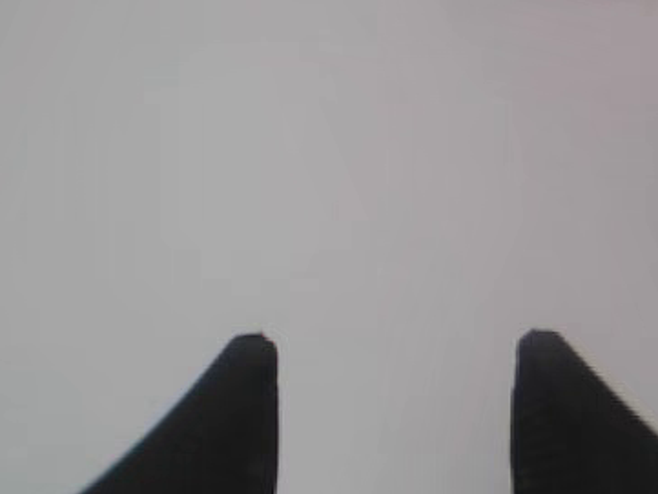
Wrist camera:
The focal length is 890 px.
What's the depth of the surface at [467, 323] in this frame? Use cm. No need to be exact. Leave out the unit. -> 37
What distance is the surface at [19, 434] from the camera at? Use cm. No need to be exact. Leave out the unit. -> 37
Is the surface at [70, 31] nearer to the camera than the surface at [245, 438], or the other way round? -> surface at [245, 438]
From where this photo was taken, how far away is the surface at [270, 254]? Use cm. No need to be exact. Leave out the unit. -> 40
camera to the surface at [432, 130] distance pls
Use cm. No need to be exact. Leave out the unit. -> 42
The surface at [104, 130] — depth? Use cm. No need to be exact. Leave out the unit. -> 44
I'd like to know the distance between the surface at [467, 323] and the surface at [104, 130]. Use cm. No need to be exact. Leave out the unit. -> 20
